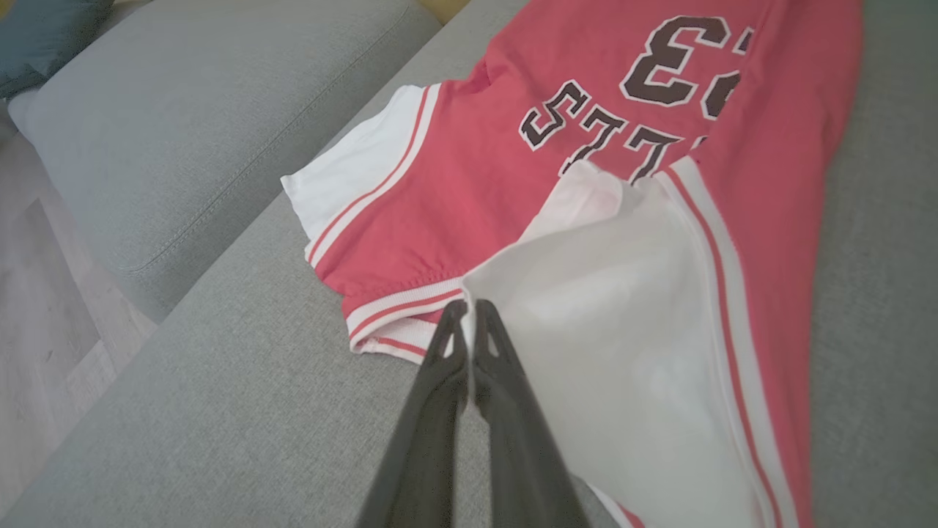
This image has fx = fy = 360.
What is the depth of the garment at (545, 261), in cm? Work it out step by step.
True size ≈ 24.6 cm
Edges: (310, 261), (814, 263)
Apparent size = √((814 − 310)² + (263 − 261)²) = 504 px
Depth = focal length × true size / apparent size = 360 × 24.6 / 504 = 17.6 cm
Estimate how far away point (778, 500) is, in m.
0.11
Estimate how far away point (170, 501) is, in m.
0.18
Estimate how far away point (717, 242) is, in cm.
14.0
